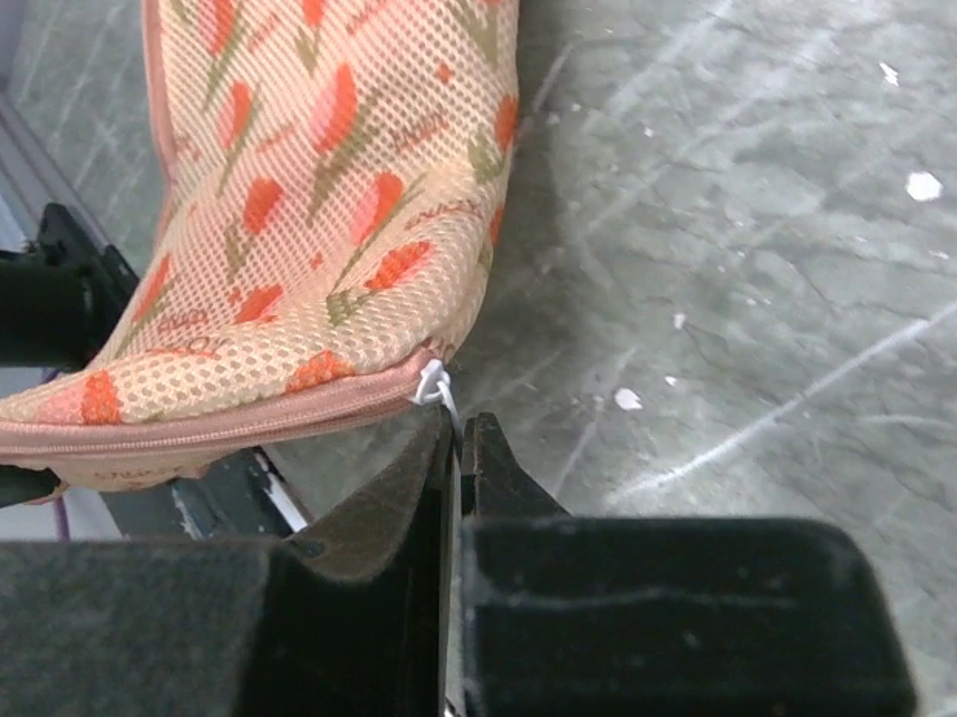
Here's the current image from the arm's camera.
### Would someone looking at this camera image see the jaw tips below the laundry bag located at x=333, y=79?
yes

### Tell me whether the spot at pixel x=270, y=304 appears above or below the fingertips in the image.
above

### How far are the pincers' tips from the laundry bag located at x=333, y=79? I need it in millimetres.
140

